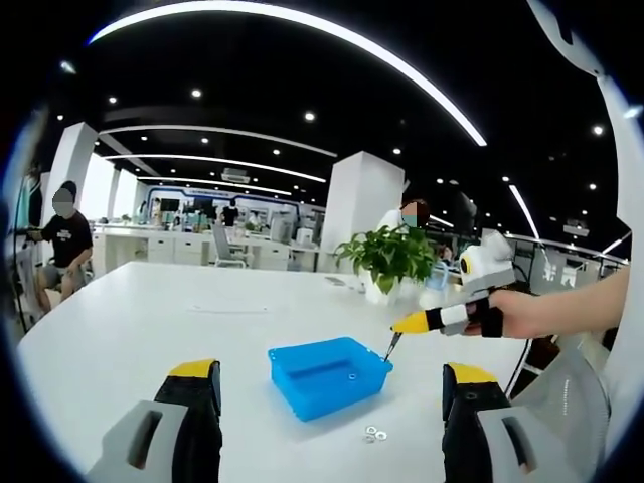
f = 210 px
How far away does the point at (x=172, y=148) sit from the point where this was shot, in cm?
Around 319.1 cm.
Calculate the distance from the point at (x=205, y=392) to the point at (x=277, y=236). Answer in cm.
roughly 347.5 cm
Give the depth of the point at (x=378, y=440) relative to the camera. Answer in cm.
About 19.8 cm.
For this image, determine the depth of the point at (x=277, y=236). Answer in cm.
Looks like 339.9 cm.
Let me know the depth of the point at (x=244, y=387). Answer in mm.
264 mm from the camera.
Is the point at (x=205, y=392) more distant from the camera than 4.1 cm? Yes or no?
yes
